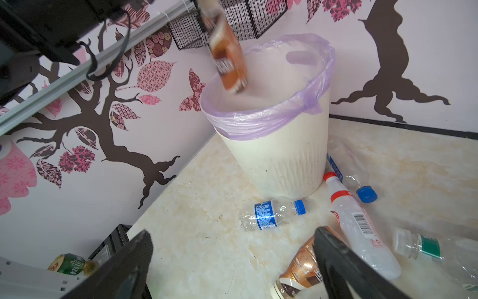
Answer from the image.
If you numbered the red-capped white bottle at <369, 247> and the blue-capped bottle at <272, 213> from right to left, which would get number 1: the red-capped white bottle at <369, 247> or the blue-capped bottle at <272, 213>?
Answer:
The red-capped white bottle
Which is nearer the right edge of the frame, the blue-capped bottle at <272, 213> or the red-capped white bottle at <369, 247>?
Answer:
The red-capped white bottle
